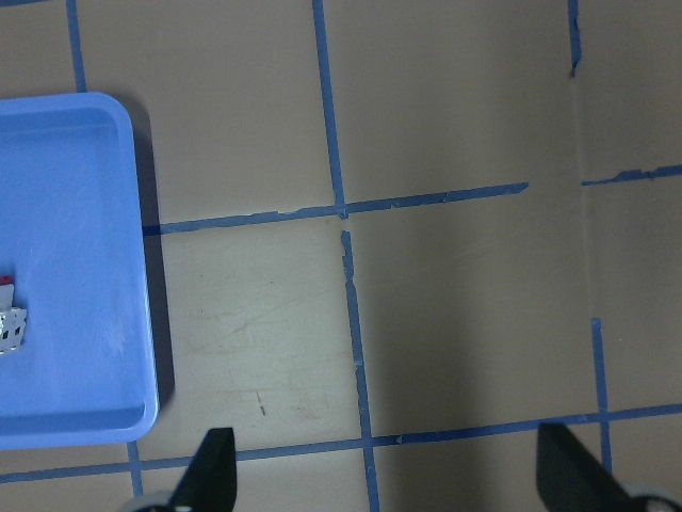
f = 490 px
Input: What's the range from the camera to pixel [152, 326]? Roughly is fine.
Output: Looking through the camera, pixel [152, 326] is about 0.50 m away.
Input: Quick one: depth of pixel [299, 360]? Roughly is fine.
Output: The distance from the camera to pixel [299, 360] is 0.50 m.
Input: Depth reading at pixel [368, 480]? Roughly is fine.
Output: Pixel [368, 480] lies at roughly 0.51 m from the camera.
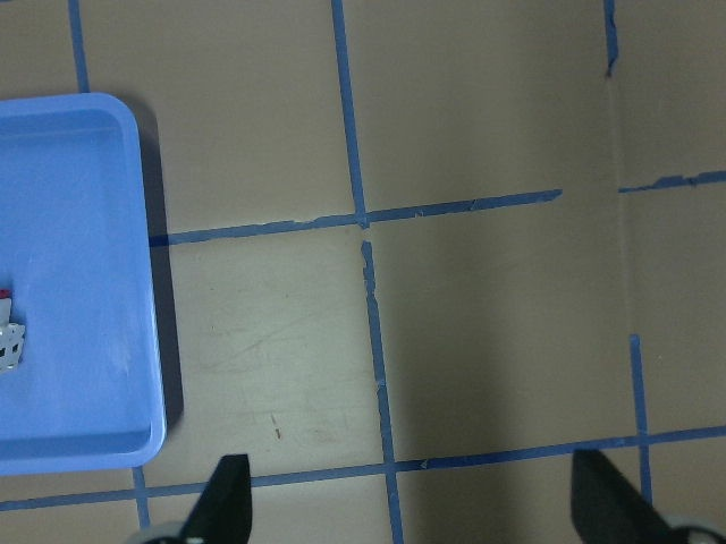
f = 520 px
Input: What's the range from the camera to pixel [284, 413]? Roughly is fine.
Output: Looking through the camera, pixel [284, 413] is about 0.50 m away.
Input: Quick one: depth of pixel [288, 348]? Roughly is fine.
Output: The distance from the camera to pixel [288, 348] is 0.50 m.
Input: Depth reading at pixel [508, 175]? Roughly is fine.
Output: Pixel [508, 175] lies at roughly 0.48 m from the camera.
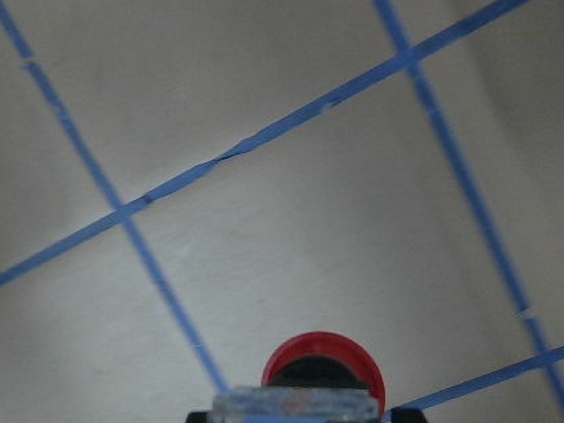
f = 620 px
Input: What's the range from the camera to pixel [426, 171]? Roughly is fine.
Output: Looking through the camera, pixel [426, 171] is about 0.44 m away.
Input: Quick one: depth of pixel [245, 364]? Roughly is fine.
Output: The distance from the camera to pixel [245, 364] is 0.50 m.
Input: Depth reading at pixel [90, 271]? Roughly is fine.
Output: Pixel [90, 271] lies at roughly 0.50 m from the camera.
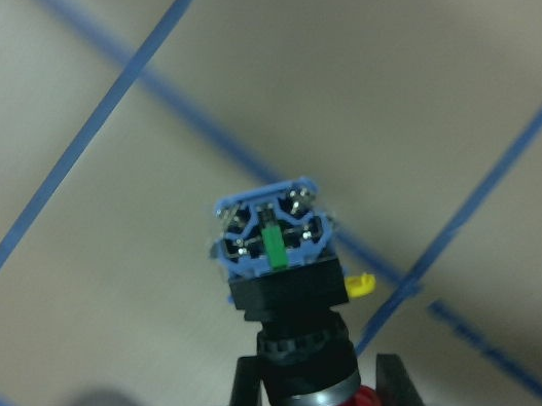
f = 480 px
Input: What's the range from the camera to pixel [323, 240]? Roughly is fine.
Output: Looking through the camera, pixel [323, 240] is about 0.14 m away.
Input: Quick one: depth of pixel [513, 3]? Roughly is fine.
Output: The distance from the camera to pixel [513, 3] is 0.31 m.
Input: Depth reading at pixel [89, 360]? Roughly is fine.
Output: Pixel [89, 360] lies at roughly 0.34 m from the camera.
